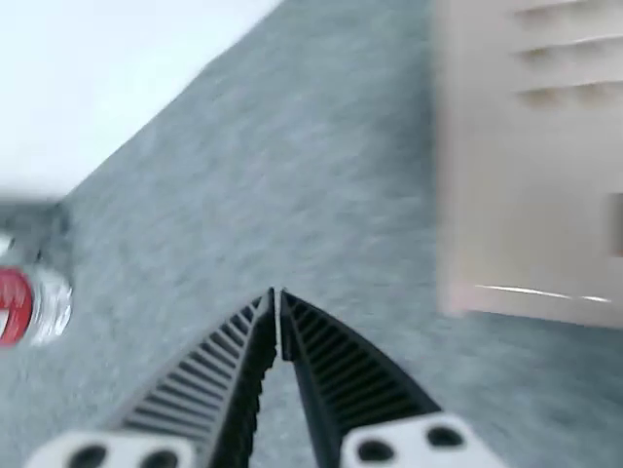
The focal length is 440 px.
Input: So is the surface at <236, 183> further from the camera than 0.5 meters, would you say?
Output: Nope.
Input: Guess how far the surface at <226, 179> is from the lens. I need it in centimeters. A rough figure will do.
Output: 29 centimeters.
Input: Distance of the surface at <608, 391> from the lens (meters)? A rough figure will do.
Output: 0.19 meters.
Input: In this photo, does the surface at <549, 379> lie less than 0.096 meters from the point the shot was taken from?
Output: Nope.
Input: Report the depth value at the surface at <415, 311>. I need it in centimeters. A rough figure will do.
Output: 23 centimeters.
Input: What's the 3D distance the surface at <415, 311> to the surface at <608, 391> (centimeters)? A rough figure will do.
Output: 9 centimeters.
